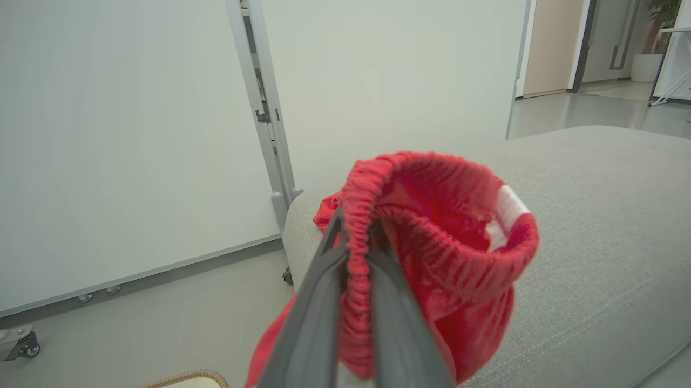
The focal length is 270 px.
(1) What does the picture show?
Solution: A gripper holds a red piece of fabric with a gathered elastic edge beside a light grey upholstered seat.
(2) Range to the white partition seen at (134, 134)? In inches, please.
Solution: around 27.0 inches
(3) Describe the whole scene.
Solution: In an indoor room with a grey floor, a gripper is holding a red cloth item with a white patch in front of a light grey upholstered seat. Large white panels on wheels stand behind it. A doorway and a plant in a white pot are visible in the background at the upper right.
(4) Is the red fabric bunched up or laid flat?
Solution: Bunched up
